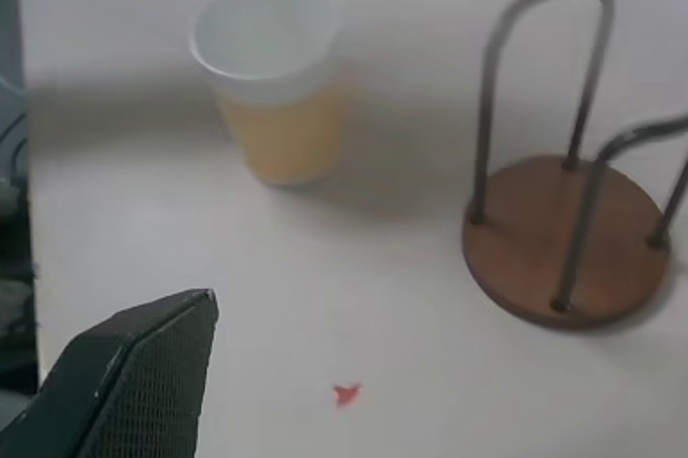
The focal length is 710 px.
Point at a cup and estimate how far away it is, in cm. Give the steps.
Location: (266, 36)
Endpoints: (221, 108), (335, 53)
Size in pixels = sqrt((335 - 221)^2 + (108 - 53)^2) = 127 px
Actual size ≈ 6.3 cm
Distance = focal length * actual size / size in pixels = 710 * 6.3 / 127 = 35.2 cm
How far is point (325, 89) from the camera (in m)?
0.337
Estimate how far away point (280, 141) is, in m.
0.352
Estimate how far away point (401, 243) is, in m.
0.361
